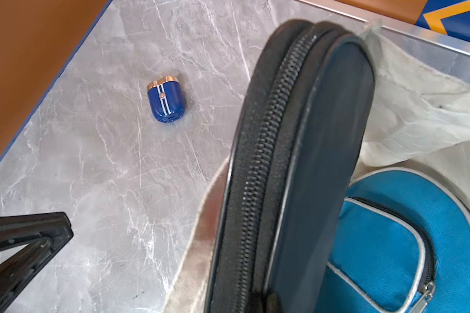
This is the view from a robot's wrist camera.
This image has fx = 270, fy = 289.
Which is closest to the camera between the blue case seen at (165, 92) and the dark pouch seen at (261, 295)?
That would be the dark pouch.
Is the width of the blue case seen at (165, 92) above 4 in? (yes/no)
No
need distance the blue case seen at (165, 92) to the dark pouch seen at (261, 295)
About 16.4 in.
